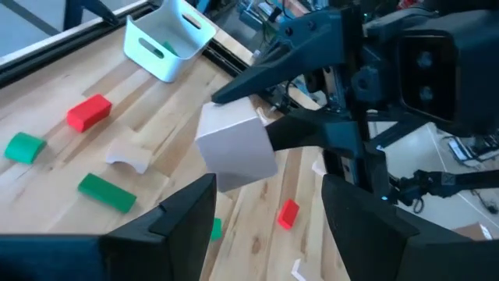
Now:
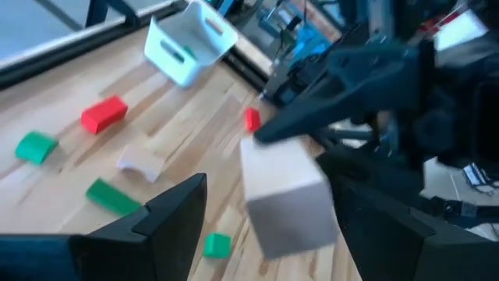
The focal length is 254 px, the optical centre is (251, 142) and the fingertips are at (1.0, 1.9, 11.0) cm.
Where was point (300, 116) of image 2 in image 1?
[250, 78]
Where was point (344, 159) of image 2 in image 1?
[299, 120]
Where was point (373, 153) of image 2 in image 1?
[325, 112]
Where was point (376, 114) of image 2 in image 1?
[324, 79]
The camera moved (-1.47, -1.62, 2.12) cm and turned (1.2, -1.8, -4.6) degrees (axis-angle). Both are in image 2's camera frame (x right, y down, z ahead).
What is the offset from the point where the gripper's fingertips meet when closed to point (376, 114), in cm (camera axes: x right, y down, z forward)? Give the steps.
Match in image 1: (324, 79)
Lens distortion: small
With the camera's turn undone = (324, 79) rotated by (-1.2, 1.8, 4.6) degrees = (337, 90)
Parallax in x = 337 - 376 = -39 px
Pixels from centre = 337 - 251 = 86 px
Depth = (focal length · move right - pixels from centre · move ahead) / parallax = (254 · (-1.47) - 86 · 2.12) / (-39) = (-373.38 - 182.32) / (-39) = -555.7 / (-39) = 14.2 cm
Right of the camera = (x - centre x) · depth / focal length = (376 - 251) · 14.2 / 254 = 7.0 cm
Down from the camera = (y - centre y) · depth / focal length = (114 - 142) · 14.2 / 254 = -1.6 cm
From the fingertips = (right, down, depth) - fingertips = (7.0, -1.6, 14.2) - (1.0, 1.9, 11.0) = (6.0, -3.5, 3.2) cm
Would closing now pinch that exact spot? no
